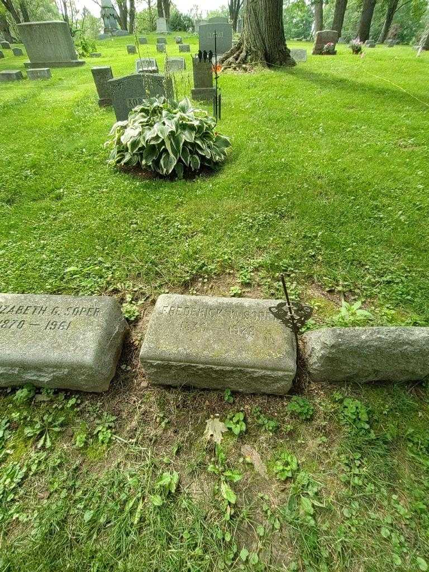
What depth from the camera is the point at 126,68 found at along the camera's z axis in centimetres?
1159

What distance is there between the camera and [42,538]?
160 cm

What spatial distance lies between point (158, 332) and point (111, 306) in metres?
0.48

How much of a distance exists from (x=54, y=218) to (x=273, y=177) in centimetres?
316

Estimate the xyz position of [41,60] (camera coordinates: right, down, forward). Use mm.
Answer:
(-7809, -10174, 13320)

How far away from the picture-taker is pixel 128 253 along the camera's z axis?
335 centimetres

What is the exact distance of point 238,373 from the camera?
2.01 metres

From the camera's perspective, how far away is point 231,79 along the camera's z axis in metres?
8.60

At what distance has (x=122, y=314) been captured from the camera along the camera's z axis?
247 centimetres

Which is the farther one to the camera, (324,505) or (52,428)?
(52,428)

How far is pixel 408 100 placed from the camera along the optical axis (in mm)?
6602

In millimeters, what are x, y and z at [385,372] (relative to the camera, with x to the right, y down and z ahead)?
(1185, 599, 2055)

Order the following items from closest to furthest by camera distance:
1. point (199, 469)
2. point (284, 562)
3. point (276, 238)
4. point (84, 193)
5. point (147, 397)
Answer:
1. point (284, 562)
2. point (199, 469)
3. point (147, 397)
4. point (276, 238)
5. point (84, 193)

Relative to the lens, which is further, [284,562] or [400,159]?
[400,159]

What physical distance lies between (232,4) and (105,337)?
47.0 metres

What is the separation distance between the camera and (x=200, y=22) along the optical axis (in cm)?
2688

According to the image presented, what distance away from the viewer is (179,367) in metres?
2.05

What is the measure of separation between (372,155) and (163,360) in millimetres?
4756

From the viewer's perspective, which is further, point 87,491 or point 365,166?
point 365,166

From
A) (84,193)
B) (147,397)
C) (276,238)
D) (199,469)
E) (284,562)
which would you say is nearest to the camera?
(284,562)

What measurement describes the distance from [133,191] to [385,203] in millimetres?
3462

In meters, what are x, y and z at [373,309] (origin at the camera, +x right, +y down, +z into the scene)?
(1.42, 0.21, 2.64)

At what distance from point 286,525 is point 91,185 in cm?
471
